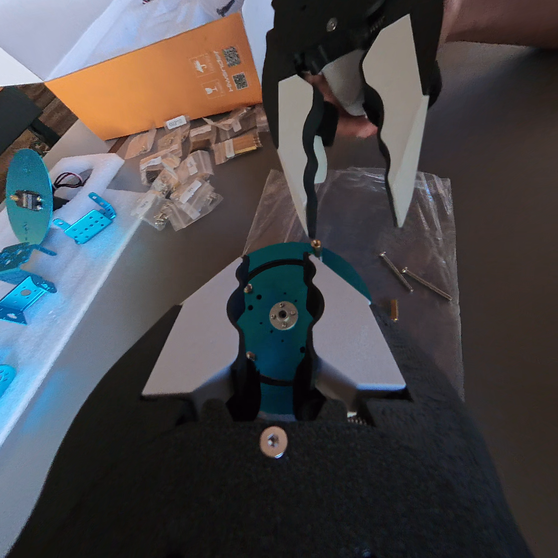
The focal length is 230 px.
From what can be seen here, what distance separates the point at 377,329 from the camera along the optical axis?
0.271ft

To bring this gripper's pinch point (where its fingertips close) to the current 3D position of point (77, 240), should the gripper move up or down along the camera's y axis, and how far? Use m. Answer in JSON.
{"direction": "up", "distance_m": 0.030}

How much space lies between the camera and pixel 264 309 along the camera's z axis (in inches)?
6.64

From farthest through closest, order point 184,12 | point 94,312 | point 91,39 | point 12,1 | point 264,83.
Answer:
point 12,1 > point 91,39 > point 184,12 > point 94,312 > point 264,83

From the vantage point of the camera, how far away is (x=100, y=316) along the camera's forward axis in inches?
9.23

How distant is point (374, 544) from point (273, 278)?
14.8 cm

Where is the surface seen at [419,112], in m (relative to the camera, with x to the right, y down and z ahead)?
(0.072, -0.085, 0.120)

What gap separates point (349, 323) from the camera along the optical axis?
0.280 ft

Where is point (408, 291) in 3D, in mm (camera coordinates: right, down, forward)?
(96, 9, 174)

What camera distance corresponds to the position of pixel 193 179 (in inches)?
10.87

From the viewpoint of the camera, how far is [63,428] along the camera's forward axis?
194 mm

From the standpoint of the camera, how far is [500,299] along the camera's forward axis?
15.8cm

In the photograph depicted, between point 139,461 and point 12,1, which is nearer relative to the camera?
point 139,461

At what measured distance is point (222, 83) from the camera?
294 millimetres

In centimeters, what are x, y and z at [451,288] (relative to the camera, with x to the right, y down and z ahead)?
(12.3, 0.7, 16.8)

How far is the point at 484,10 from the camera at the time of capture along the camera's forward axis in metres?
0.192

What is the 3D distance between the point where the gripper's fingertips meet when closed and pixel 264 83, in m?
0.117

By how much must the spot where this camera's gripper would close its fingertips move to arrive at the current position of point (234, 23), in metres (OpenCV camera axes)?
(-0.047, -0.252, 0.092)

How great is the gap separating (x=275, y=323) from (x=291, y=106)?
0.467 ft

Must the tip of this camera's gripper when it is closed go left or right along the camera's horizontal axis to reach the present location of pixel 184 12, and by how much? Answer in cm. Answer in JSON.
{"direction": "left", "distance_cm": 13.8}

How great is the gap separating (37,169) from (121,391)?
0.361 metres

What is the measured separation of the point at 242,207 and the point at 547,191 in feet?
0.834

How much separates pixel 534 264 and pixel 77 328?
15.39 inches

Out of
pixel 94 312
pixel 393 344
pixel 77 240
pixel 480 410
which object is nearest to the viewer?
pixel 393 344

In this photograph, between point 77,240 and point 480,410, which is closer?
point 480,410

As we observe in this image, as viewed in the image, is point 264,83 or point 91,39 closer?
point 264,83

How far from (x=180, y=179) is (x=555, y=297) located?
350 millimetres
